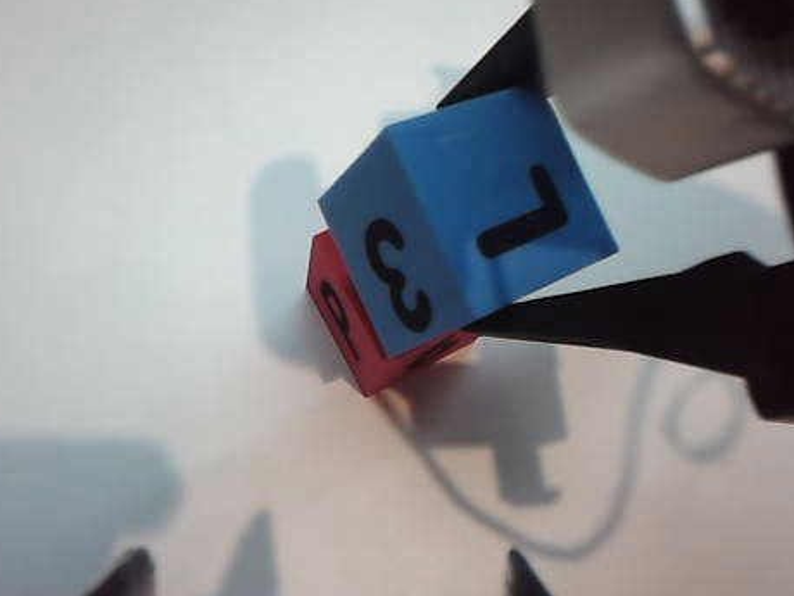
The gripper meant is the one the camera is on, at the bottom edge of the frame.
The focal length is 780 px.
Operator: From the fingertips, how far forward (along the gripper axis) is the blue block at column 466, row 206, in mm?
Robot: 110
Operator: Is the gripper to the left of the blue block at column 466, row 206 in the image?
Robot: yes
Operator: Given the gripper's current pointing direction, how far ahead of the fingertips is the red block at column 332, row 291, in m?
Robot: 0.171
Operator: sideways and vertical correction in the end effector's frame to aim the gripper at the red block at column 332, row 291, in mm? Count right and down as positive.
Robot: [-17, 61]
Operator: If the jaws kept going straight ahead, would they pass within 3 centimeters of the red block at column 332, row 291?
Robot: no
